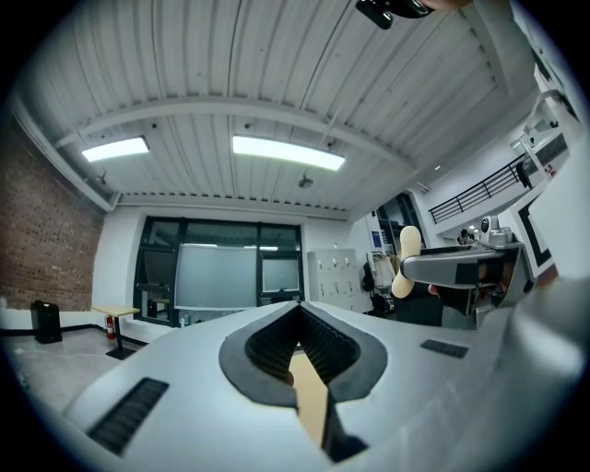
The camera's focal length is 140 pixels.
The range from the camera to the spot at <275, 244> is 10 ft.
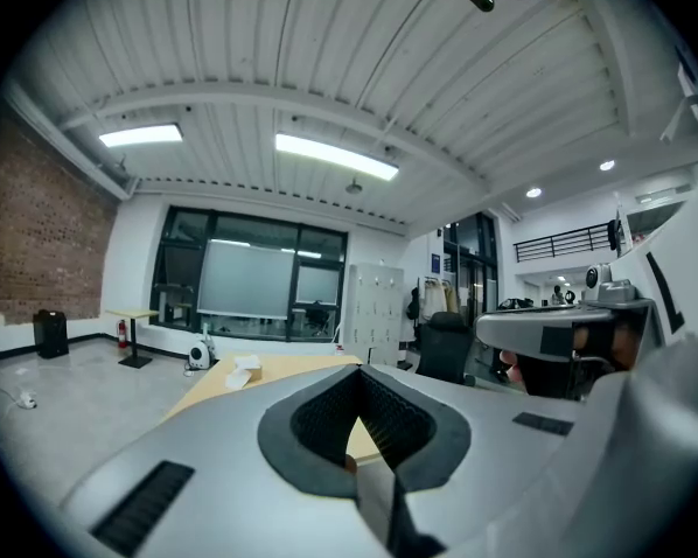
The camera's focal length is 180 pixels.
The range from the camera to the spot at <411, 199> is 8 ft.
